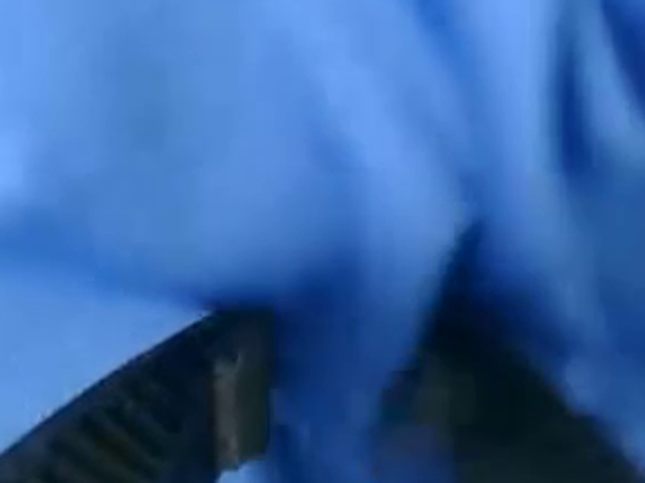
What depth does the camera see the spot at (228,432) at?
0.120 m or so.
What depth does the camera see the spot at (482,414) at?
0.107 m or so.
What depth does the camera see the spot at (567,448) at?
0.101 m or so.
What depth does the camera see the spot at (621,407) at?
0.123 m or so.
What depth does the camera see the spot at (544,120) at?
0.107 m or so.
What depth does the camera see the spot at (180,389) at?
0.111 m or so.
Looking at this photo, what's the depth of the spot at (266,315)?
It's 0.125 m away.
